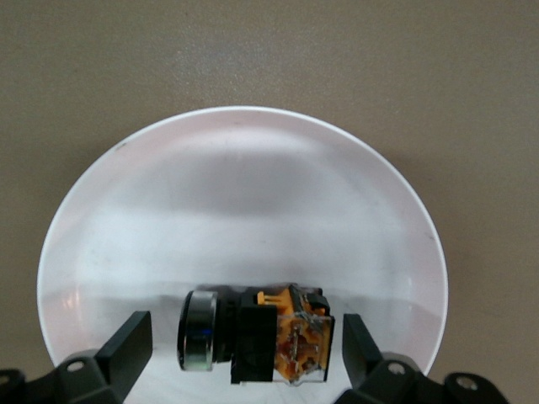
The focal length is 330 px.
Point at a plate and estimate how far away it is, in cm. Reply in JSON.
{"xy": [227, 195], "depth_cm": 15.1}
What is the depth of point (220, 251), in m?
0.157
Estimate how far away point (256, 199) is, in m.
0.151
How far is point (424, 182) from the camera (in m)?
0.155
